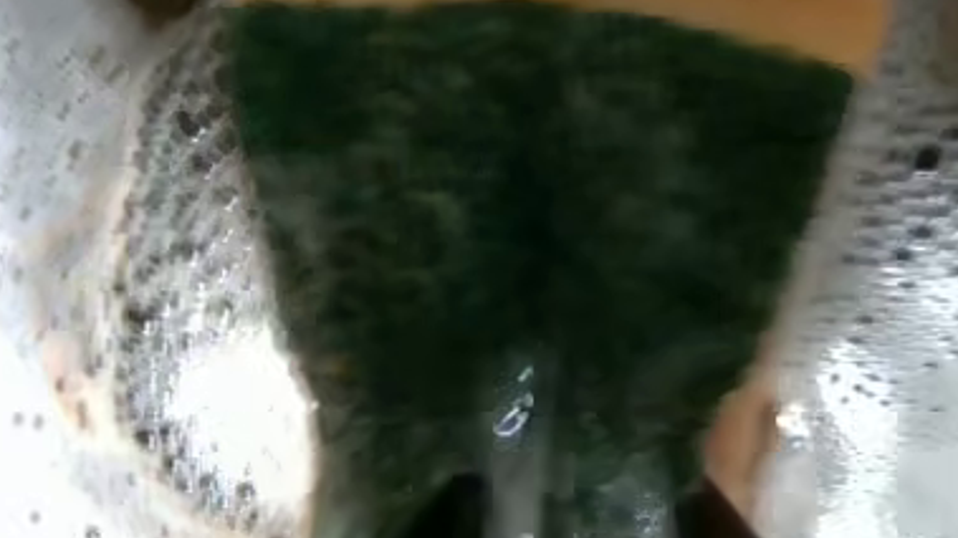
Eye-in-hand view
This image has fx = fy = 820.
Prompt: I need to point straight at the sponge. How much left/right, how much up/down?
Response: 0.3 centimeters to the left and 4.6 centimeters up.

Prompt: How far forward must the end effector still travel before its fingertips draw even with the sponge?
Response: Around 0.9 centimeters.

